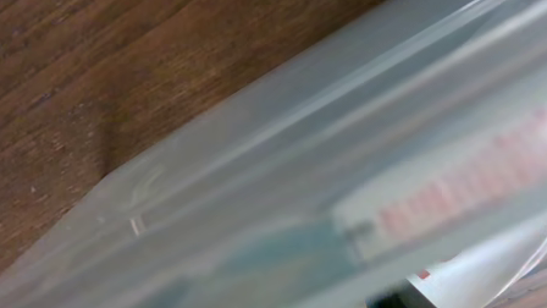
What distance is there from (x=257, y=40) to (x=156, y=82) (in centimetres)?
3.3

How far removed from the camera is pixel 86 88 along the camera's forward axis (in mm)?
123

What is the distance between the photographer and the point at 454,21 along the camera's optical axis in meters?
0.107

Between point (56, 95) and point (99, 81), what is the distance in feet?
0.050

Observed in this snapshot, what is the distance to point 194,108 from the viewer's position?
123mm

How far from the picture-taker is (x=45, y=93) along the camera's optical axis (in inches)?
4.91

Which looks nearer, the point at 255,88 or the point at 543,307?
the point at 255,88

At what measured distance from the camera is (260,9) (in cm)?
11.2

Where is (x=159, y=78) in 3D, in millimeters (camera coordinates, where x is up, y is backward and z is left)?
(23, -121, 34)

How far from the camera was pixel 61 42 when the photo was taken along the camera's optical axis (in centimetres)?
11.8

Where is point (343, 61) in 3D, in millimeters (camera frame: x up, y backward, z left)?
(26, -112, -20)

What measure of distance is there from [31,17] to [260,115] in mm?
73

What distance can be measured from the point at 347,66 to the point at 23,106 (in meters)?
0.101

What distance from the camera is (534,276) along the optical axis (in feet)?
0.468

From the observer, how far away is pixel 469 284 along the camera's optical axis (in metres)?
0.134

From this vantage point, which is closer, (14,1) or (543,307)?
(14,1)

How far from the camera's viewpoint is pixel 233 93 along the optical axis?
0.391 feet

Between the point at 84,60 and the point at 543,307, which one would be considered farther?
the point at 543,307

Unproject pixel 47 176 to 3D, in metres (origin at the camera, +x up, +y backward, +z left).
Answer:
(-0.007, -0.133, 0.075)

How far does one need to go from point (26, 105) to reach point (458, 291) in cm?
15.5

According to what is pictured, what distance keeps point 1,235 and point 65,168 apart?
38mm
